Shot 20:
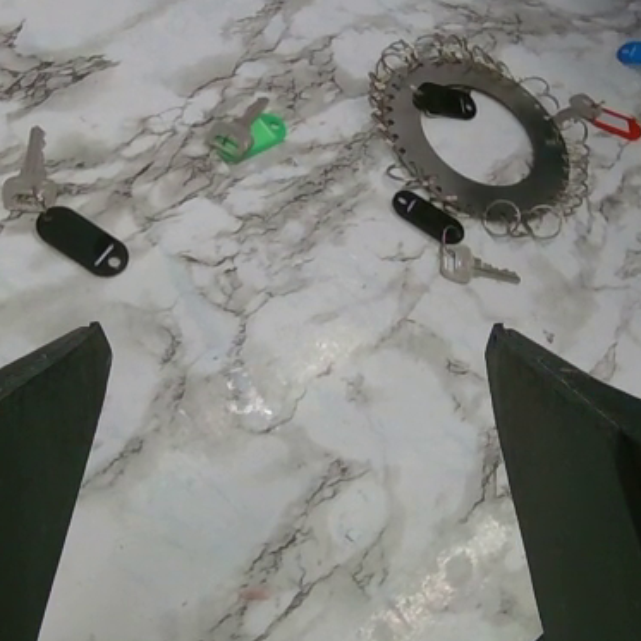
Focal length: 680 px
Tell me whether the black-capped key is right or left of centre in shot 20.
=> left
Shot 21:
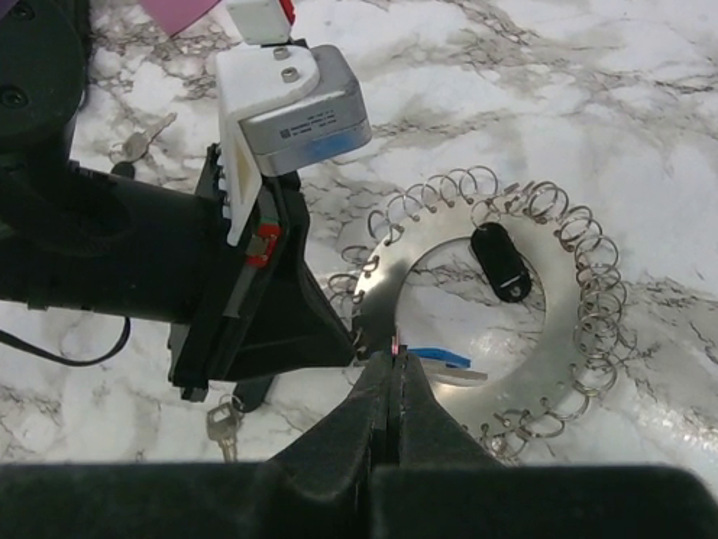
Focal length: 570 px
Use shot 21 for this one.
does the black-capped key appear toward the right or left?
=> right
